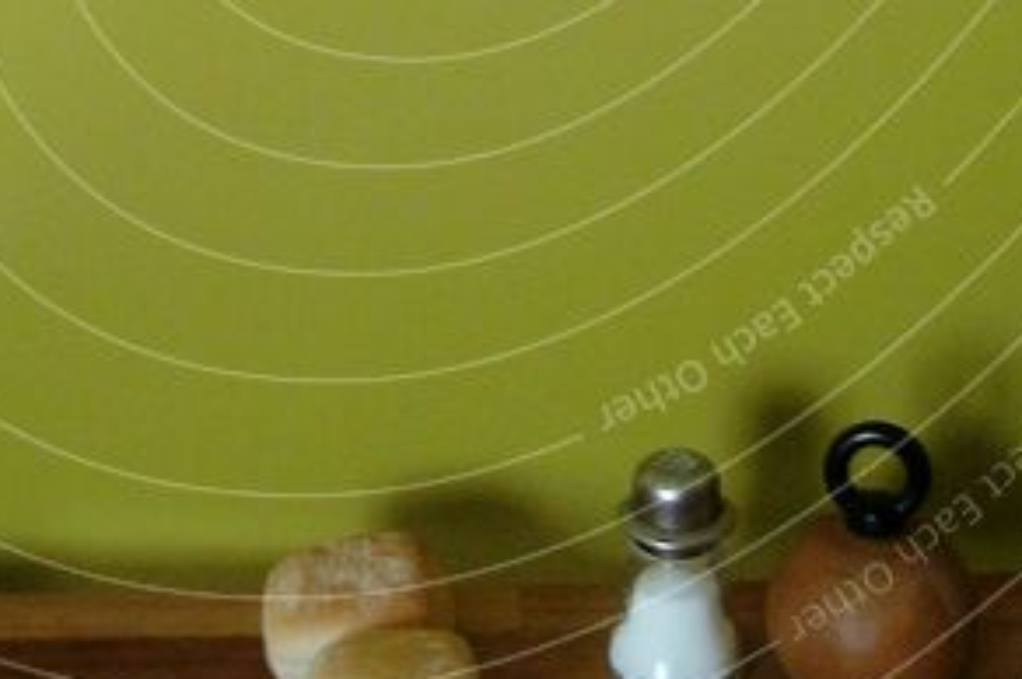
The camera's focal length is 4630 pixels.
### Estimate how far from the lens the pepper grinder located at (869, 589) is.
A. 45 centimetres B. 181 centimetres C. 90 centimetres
B.

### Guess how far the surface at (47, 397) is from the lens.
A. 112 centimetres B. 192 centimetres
B.

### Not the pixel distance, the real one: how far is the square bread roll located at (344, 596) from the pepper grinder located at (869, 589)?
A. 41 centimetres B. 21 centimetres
B.

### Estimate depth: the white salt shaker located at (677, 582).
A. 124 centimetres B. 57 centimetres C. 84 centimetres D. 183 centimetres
D.

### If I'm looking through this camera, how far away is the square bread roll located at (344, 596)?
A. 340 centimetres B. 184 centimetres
B.

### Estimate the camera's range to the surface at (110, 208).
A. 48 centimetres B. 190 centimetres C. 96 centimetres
B.

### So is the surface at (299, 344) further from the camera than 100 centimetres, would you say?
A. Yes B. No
A.

